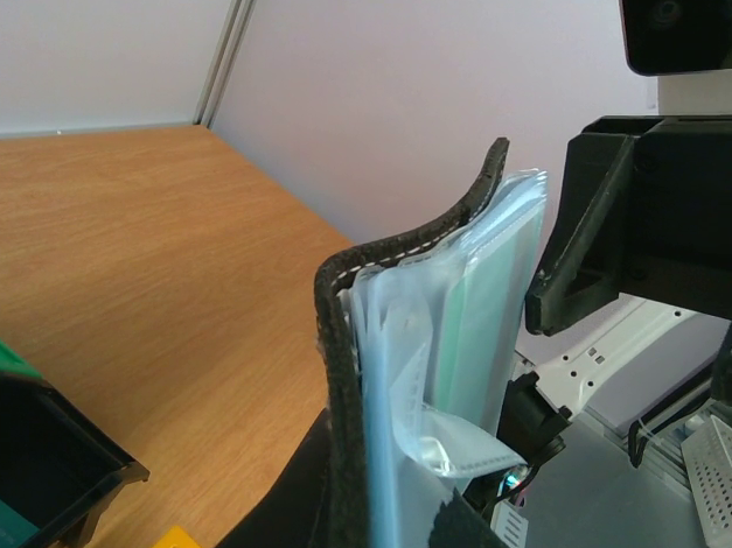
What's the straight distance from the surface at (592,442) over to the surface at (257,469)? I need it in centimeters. 57.1 cm.
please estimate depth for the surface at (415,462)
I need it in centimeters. 6.8 cm.
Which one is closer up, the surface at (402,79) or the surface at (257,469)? The surface at (257,469).
